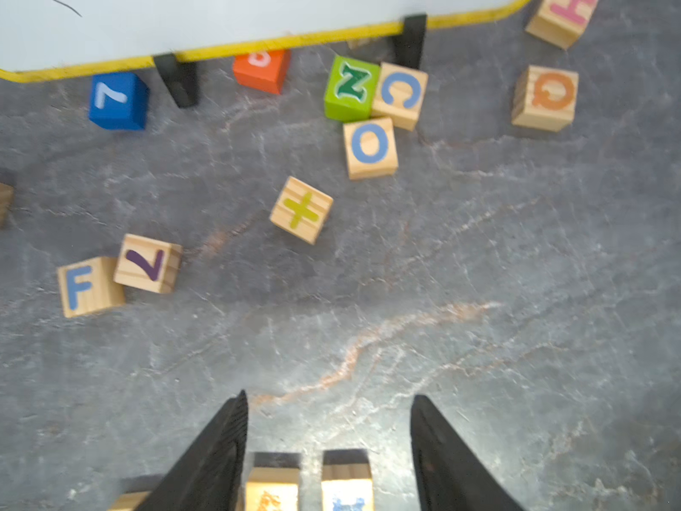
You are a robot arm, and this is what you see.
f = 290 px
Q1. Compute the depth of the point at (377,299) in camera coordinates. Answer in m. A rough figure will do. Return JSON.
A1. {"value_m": 0.19}

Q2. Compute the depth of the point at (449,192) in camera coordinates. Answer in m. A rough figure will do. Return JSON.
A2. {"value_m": 0.19}

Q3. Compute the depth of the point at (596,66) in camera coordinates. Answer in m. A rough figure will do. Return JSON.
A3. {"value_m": 0.20}

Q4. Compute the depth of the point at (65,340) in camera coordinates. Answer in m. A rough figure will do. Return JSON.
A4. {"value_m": 0.18}

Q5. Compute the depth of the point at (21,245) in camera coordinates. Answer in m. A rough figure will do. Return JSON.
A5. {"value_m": 0.18}

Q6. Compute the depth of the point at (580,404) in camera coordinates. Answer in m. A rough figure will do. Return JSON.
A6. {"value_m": 0.19}

